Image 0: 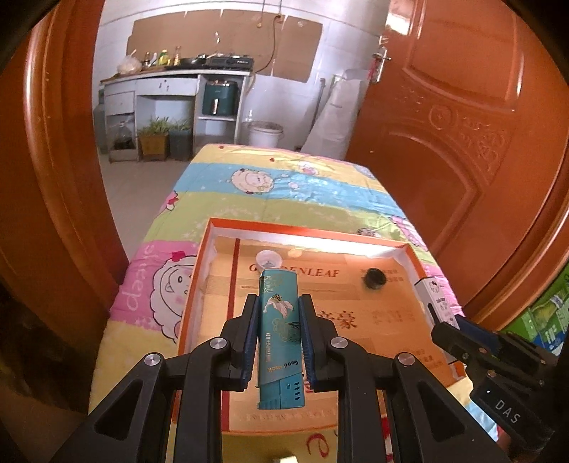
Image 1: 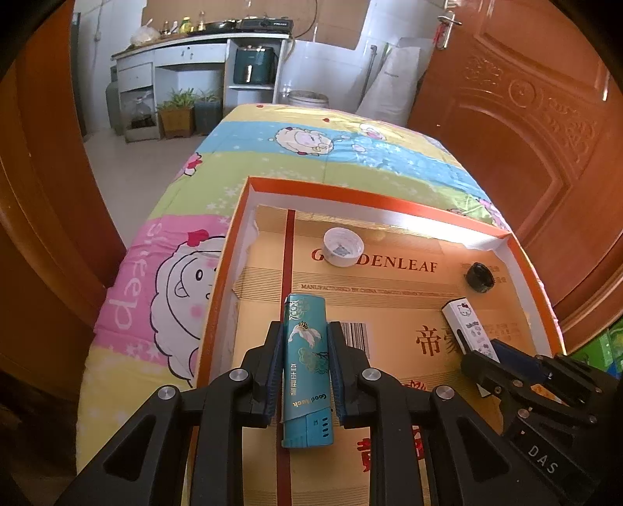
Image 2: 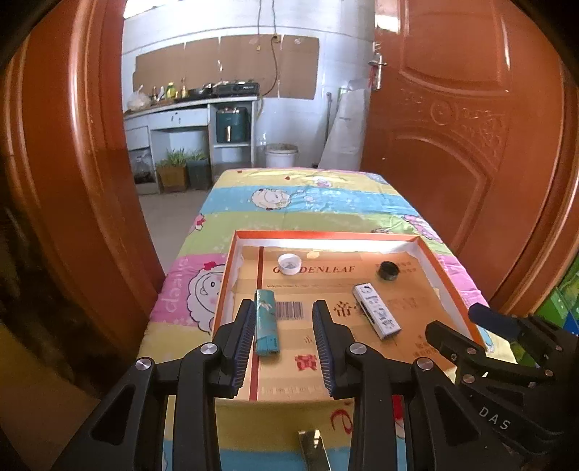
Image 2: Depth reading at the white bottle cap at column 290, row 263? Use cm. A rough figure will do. 30cm.
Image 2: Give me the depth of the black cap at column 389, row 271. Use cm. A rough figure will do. 29cm.
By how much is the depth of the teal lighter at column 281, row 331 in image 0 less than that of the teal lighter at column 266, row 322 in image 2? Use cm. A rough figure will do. 11cm.
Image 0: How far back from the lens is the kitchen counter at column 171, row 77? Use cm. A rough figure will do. 105cm.
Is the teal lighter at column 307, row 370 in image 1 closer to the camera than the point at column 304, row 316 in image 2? Yes.
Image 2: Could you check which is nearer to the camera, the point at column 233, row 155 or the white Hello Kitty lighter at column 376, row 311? The white Hello Kitty lighter at column 376, row 311.
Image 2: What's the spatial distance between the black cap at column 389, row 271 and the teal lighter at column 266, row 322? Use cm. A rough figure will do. 19cm.
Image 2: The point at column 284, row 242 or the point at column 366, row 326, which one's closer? The point at column 366, row 326.
